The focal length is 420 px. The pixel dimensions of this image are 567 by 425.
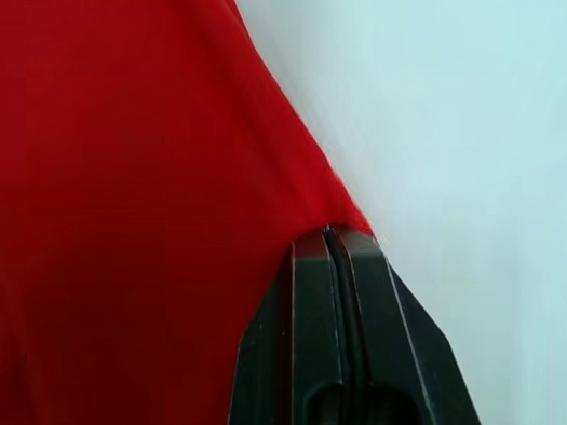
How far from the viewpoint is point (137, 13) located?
0.097 m

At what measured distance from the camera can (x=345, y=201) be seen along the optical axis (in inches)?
3.81

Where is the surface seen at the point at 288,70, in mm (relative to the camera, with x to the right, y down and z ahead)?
(1, -33, 97)

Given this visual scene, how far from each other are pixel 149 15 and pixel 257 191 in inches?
1.89

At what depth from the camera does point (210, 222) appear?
94 millimetres

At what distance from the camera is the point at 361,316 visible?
0.203 ft

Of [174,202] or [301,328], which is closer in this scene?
[301,328]

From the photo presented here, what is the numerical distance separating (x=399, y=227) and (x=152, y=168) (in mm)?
58

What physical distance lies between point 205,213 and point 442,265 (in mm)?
56

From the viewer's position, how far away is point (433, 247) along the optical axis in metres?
0.099

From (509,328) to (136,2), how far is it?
116mm

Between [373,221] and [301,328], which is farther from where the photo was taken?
[373,221]

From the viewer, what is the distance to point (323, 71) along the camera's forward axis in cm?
9.8

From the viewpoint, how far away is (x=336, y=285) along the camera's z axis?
0.223ft

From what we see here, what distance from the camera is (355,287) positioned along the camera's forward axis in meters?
0.066

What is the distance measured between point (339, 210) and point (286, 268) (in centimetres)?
2.7

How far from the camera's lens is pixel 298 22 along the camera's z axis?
9.8cm

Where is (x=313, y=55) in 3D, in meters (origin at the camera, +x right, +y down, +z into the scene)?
(0.007, -0.037, 0.098)

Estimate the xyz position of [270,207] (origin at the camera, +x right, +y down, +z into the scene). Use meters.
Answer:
(-0.003, -0.001, 0.094)

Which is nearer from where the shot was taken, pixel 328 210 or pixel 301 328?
pixel 301 328
